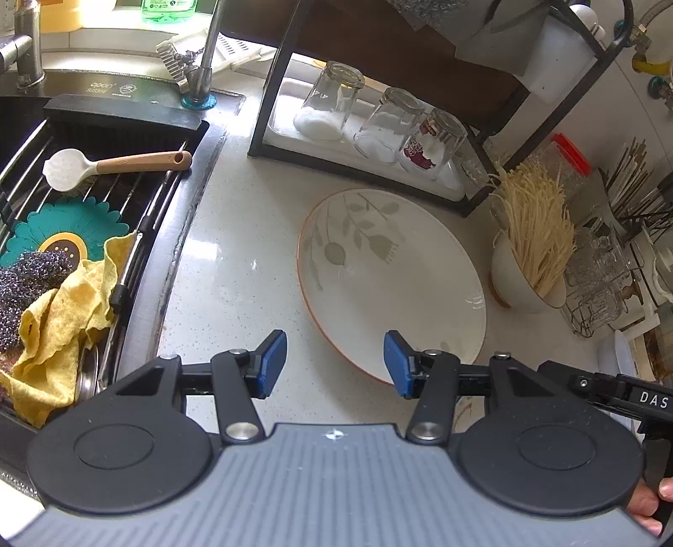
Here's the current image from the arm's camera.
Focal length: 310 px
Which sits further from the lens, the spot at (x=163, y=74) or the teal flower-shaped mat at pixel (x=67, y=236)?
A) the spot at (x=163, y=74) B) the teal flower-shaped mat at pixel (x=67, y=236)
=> A
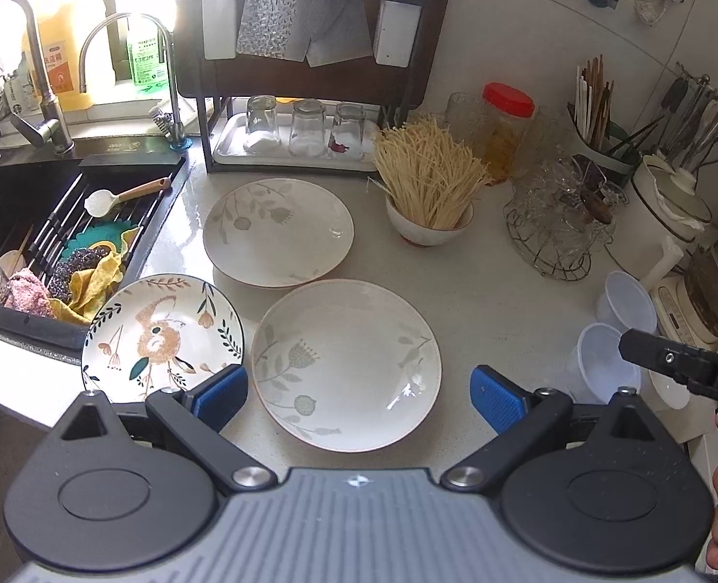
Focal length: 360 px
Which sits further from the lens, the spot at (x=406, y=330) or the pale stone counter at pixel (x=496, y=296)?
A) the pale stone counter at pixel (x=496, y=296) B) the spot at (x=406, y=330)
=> A
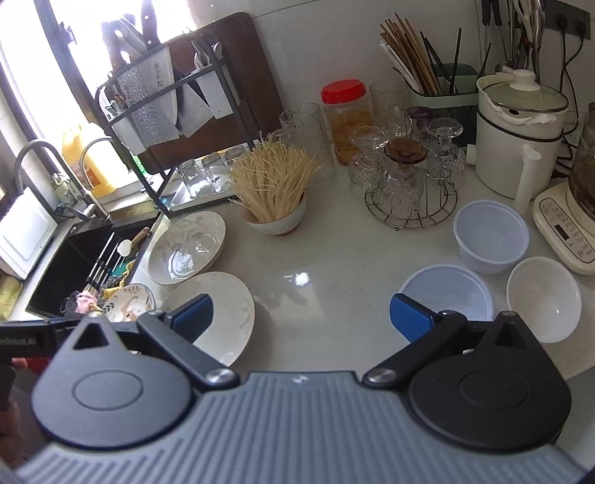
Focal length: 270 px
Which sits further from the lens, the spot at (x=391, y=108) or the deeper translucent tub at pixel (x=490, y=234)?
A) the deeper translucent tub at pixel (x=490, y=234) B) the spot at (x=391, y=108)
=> B
